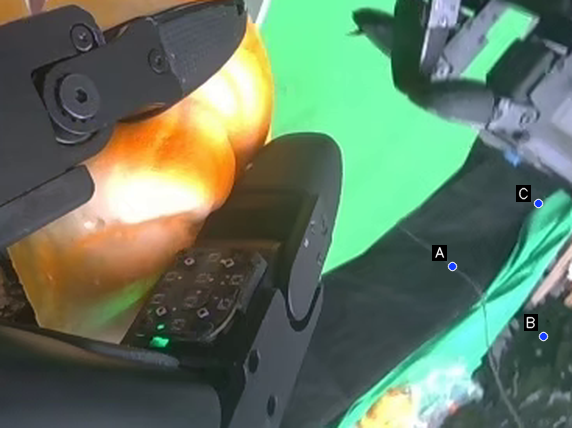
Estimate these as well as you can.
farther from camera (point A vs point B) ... point B
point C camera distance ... 1.2 metres
